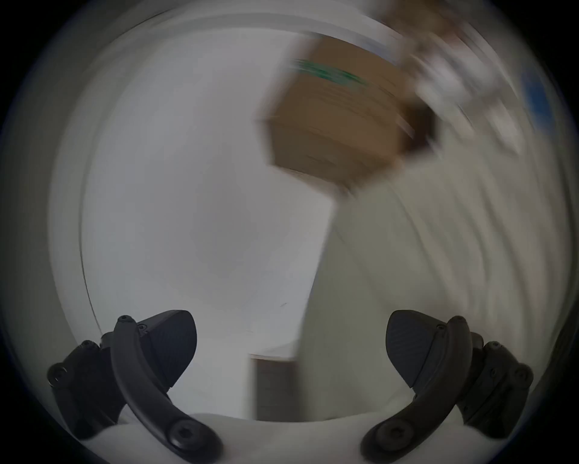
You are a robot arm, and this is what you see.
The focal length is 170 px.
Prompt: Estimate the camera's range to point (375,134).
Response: 48.5 cm.

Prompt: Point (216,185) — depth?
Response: 104.1 cm.

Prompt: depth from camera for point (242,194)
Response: 105.9 cm.

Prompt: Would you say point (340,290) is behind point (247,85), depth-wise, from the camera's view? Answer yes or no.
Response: No.

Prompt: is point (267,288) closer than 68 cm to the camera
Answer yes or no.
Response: No.

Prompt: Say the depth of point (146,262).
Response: 101.0 cm.

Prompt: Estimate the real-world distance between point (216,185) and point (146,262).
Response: 82.2 cm.

